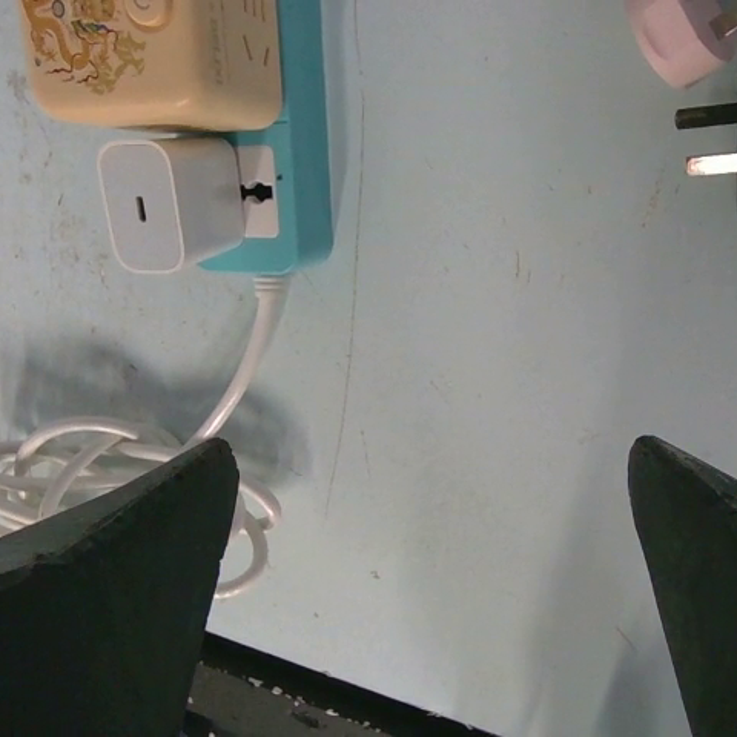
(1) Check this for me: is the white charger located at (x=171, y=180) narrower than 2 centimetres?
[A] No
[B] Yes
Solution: A
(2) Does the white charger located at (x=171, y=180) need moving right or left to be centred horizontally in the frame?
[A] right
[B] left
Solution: A
